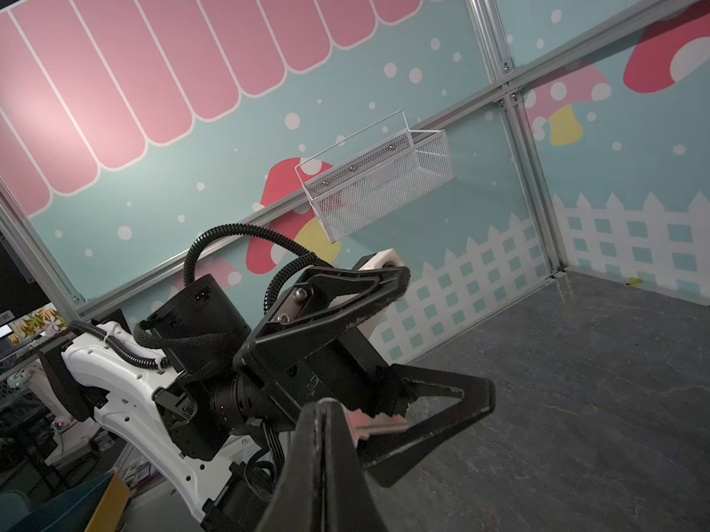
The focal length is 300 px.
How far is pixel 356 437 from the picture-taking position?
17.0 cm

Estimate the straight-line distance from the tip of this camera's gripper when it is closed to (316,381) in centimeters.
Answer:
7.2

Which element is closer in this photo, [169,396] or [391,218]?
[169,396]

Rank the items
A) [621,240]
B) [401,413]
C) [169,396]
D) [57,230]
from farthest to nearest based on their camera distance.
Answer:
[621,240] → [57,230] → [169,396] → [401,413]

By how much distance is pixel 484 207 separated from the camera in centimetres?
74.5

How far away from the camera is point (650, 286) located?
0.627 meters

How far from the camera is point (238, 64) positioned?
0.565 m

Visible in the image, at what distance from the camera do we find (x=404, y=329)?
0.759m

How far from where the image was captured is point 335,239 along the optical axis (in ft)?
1.708

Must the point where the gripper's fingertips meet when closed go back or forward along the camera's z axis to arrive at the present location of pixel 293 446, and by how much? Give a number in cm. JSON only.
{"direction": "back", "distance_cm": 2.1}

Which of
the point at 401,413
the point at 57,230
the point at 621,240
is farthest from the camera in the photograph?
the point at 621,240

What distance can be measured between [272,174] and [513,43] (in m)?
0.558

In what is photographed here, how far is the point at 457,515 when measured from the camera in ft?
1.324

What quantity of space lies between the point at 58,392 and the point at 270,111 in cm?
54.9

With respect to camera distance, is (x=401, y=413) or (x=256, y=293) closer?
(x=401, y=413)

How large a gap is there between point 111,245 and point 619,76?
3.146ft

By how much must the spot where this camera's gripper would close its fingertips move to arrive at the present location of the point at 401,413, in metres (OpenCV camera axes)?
(0.039, 0.037, 0.094)

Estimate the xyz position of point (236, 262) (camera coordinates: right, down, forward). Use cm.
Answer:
(-26.3, -0.7, 63.0)

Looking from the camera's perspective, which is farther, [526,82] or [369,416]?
[526,82]

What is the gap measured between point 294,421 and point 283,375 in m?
0.027

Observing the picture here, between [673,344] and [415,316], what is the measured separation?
0.414 m

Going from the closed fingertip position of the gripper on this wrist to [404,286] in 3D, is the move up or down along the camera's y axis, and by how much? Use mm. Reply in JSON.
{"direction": "up", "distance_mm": 38}

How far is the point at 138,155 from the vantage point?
1.803 ft

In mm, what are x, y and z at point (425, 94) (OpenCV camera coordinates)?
(151, -353, 661)

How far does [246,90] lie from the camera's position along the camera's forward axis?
57.7 centimetres

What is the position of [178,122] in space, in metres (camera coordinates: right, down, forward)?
(-0.357, -0.271, 0.557)

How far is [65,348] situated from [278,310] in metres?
0.341
